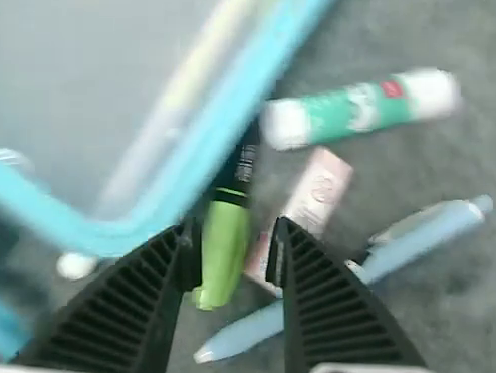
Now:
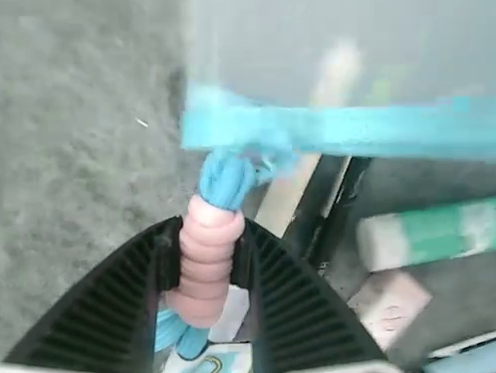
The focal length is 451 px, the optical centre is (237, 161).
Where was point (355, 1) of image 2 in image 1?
out of view
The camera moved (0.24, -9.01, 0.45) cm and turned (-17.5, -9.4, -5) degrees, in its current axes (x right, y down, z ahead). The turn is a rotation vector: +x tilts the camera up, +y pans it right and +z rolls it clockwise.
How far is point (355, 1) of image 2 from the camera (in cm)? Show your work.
Same point in image 1: out of view, so can't triangulate
Depth by eye ≈ 14.9 cm
